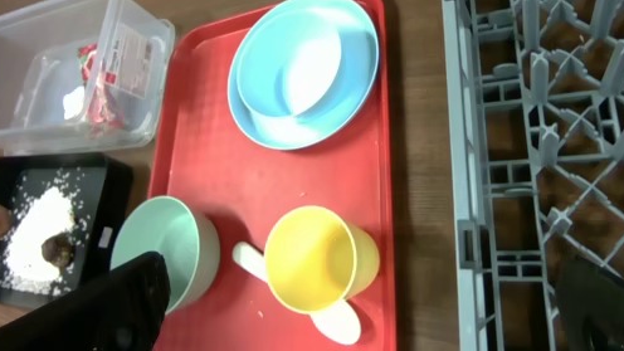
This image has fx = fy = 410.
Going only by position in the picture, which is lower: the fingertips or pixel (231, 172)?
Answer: the fingertips
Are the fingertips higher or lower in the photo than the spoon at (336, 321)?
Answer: higher
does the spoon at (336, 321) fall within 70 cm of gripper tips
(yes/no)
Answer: yes
